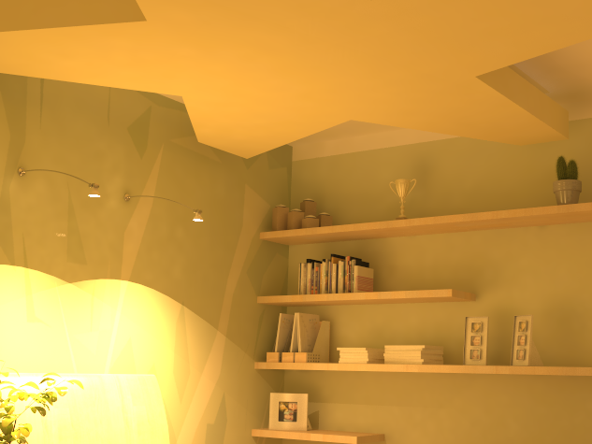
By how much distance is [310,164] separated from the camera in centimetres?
544

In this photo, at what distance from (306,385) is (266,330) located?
1.40ft

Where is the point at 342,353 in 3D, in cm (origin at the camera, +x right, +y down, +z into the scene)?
(27, 75, 470)

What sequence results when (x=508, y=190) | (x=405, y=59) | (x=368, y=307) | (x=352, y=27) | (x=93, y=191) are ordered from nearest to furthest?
(x=352, y=27)
(x=405, y=59)
(x=93, y=191)
(x=508, y=190)
(x=368, y=307)

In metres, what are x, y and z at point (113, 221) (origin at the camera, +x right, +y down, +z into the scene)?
(-0.92, 0.00, 4.28)

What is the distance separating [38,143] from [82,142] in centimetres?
25

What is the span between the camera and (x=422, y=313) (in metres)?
4.76

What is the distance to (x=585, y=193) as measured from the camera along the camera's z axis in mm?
4283

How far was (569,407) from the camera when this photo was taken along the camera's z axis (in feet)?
13.6

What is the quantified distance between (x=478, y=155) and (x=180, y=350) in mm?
1999

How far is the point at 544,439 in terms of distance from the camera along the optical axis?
420cm

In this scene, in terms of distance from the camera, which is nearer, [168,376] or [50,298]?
[50,298]

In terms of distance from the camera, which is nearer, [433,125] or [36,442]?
[36,442]

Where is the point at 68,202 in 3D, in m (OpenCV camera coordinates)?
(-1.08, -0.09, 4.07)

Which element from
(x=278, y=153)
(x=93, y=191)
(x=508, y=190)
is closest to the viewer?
(x=93, y=191)

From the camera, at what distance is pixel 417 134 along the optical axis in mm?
4977

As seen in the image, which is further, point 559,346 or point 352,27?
point 559,346

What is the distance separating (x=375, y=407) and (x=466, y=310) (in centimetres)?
81

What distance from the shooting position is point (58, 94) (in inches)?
161

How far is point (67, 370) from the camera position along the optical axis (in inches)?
157

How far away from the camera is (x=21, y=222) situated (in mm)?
3854

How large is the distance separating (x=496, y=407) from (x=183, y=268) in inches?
73.6

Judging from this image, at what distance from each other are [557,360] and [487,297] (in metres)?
0.52
